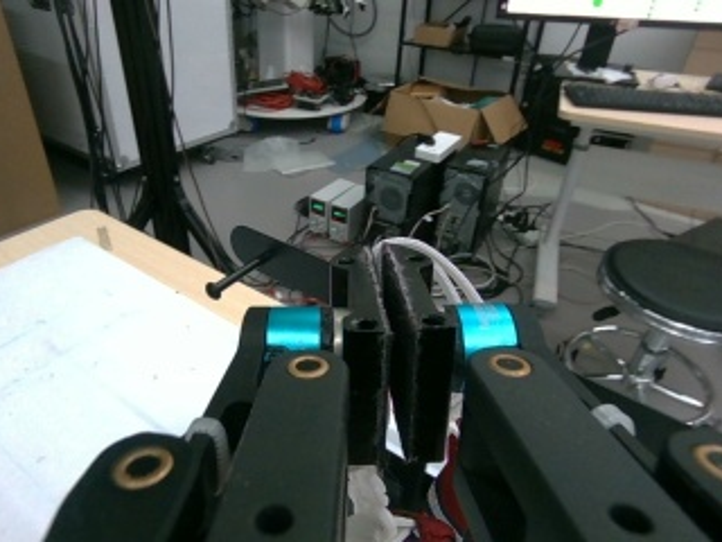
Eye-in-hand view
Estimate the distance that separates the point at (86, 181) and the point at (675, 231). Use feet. 8.2 ft
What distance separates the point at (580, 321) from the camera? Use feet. 5.1 ft
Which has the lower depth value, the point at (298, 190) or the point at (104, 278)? the point at (104, 278)
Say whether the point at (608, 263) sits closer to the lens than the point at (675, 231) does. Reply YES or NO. YES
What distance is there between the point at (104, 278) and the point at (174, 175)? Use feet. 3.1 ft
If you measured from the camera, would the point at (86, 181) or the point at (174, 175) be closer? the point at (174, 175)
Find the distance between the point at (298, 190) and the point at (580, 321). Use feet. 4.2 ft
